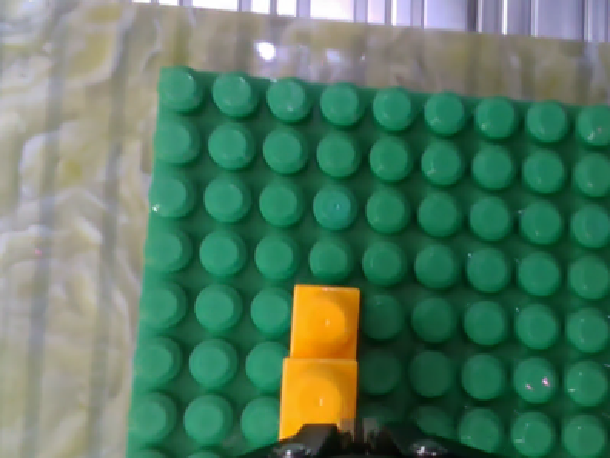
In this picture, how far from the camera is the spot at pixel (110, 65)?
Estimated at 48.4 cm.
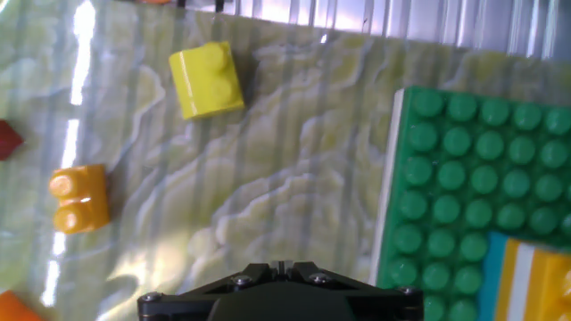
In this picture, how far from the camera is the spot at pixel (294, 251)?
Estimated at 43.6 cm.
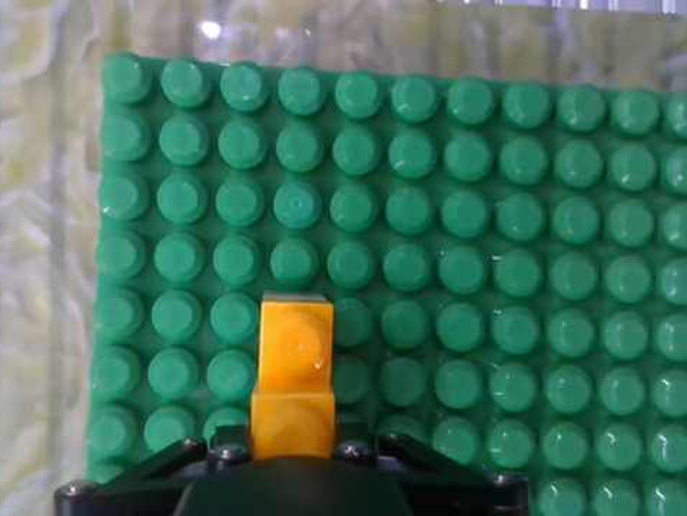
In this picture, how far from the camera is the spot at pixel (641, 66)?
Estimated at 44.9 cm.
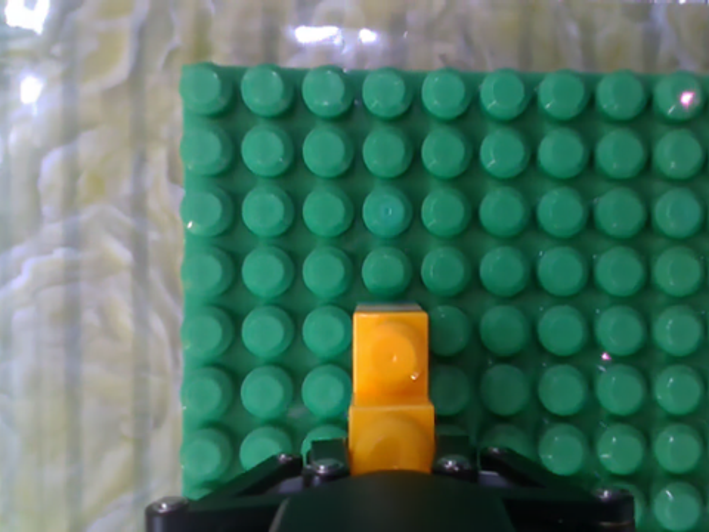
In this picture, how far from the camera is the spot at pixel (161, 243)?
Estimated at 41.3 cm.
